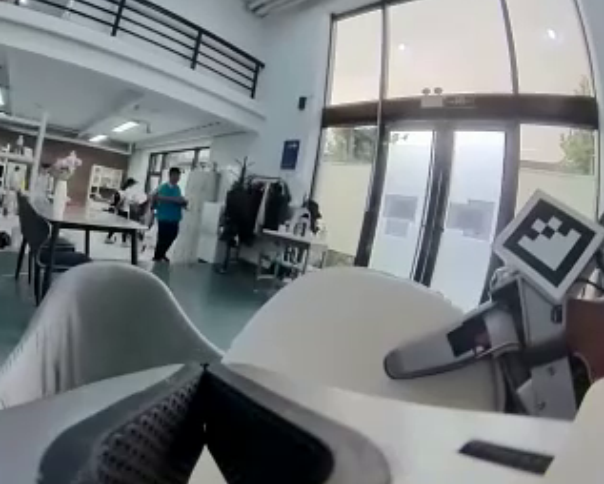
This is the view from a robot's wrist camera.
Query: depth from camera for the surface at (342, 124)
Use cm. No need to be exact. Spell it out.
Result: Four hundred nine centimetres
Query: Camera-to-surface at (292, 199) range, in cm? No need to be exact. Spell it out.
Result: Four hundred nineteen centimetres
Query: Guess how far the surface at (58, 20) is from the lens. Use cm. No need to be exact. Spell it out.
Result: One hundred eighty-one centimetres
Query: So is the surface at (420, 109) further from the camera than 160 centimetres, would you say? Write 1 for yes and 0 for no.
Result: 1
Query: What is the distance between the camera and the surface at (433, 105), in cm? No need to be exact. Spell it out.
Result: Three hundred forty-four centimetres
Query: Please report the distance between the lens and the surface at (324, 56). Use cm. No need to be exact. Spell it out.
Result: Four hundred six centimetres
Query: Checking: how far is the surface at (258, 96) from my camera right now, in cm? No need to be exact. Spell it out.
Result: Four hundred sixty-five centimetres
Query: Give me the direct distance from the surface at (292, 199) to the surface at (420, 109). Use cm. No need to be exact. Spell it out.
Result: Two hundred five centimetres
